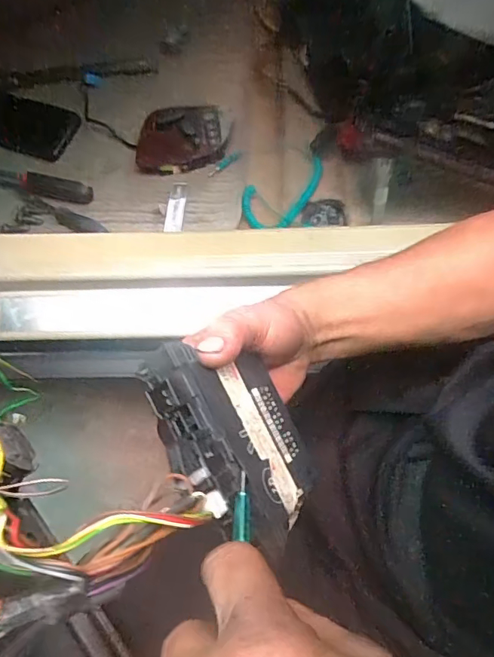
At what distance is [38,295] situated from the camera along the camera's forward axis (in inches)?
20.53

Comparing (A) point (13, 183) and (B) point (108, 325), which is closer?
(B) point (108, 325)

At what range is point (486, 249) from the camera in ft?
1.179

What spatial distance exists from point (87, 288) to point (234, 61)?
1.442ft

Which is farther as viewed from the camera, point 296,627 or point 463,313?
point 463,313

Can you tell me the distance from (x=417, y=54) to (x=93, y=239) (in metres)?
0.348

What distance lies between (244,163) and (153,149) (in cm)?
12.5

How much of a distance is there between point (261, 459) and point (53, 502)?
22.50 inches

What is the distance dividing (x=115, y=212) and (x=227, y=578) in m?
0.592

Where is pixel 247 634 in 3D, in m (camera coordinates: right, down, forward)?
(0.000, 0.087, 0.124)

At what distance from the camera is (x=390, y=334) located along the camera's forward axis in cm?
36.5

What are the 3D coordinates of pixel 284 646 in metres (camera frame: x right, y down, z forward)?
(0.010, 0.087, 0.121)

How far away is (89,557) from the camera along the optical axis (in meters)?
0.169

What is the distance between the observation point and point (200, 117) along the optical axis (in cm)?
68.5

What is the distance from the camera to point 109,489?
74.0 centimetres

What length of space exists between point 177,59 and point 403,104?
1.255 ft

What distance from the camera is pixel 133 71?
0.758m

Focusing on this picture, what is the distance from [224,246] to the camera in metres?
0.526

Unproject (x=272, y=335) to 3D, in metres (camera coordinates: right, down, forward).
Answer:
(0.016, 0.007, 0.307)

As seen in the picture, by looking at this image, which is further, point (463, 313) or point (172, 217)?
point (172, 217)

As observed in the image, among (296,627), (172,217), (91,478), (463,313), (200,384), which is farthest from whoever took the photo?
(91,478)

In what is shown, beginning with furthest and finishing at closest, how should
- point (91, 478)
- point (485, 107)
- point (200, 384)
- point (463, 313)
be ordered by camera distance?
point (91, 478), point (485, 107), point (463, 313), point (200, 384)

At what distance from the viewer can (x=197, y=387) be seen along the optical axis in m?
0.247
